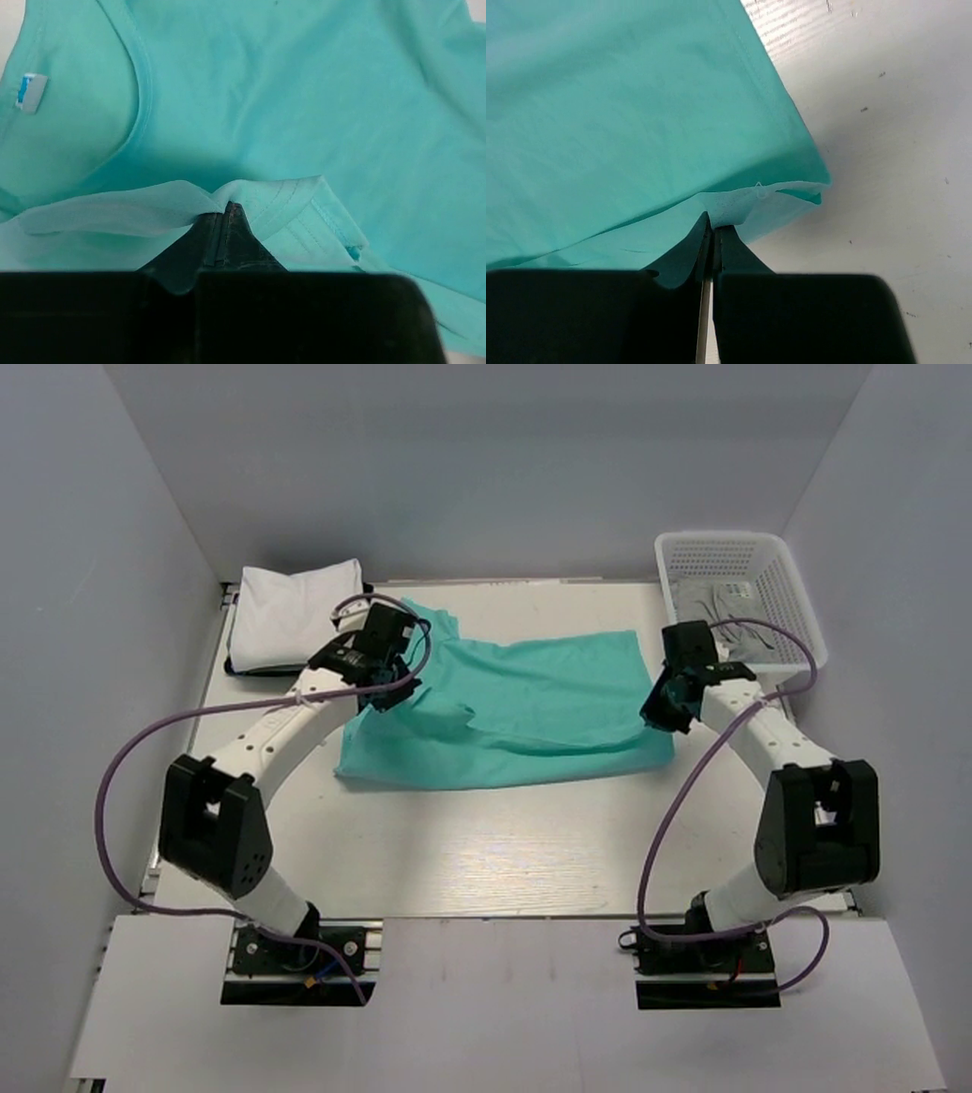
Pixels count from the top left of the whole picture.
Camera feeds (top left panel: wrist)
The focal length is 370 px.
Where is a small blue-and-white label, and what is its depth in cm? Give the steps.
Location: (31, 94)
Edge pixels: (25, 112), (36, 73)
Apparent size = sqrt((36 - 25)^2 + (112 - 73)^2) = 41 px
Real size: about 2.7 cm
Distance = focal length * real size / apparent size = 370 * 2.7 / 41 = 24.4 cm
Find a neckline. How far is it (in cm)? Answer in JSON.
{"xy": [141, 101], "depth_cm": 26.0}
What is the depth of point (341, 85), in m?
0.299
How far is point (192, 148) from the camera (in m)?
0.278
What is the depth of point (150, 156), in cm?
27.2
